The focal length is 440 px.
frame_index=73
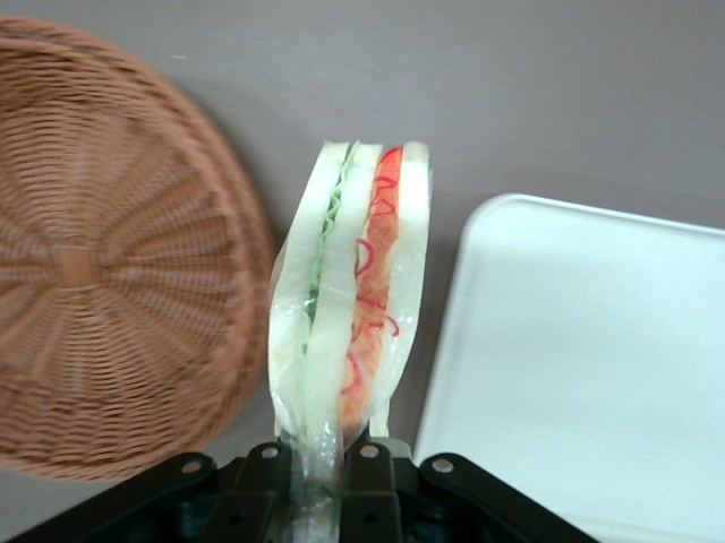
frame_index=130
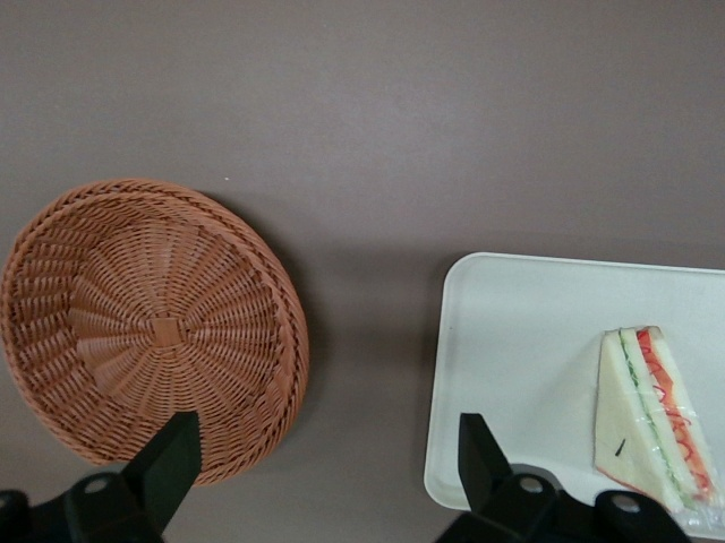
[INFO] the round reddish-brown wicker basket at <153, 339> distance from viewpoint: 17.1 in
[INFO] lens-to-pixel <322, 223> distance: 16.1 in
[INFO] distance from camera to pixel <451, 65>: 14.7 in
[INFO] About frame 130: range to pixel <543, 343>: 16.3 in
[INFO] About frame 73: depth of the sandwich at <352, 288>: 5.7 in
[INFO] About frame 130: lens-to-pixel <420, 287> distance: 16.3 in
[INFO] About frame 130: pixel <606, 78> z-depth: 14.3 in
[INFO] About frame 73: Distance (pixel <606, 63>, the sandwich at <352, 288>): 9.9 in
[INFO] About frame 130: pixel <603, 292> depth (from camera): 15.7 in
